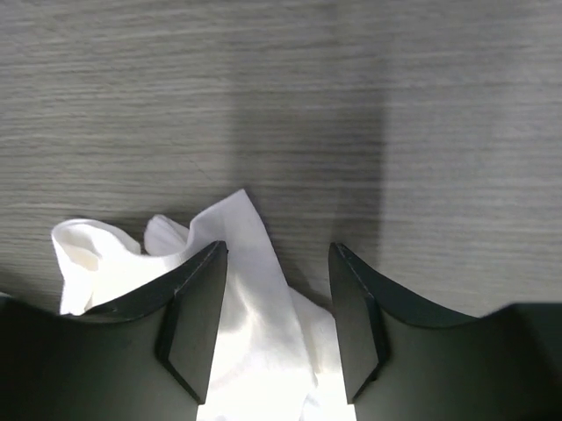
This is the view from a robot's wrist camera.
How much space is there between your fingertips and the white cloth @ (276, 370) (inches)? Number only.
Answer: 2.3
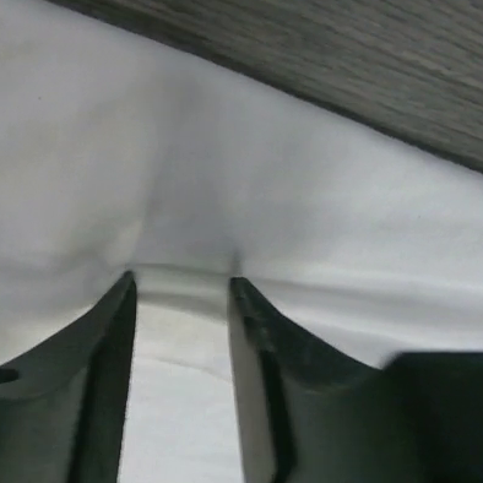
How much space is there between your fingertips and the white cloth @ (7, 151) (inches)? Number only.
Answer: 2.5
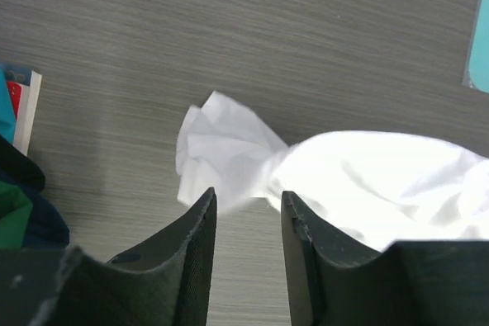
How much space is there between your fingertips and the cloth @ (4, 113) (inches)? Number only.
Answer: 11.1
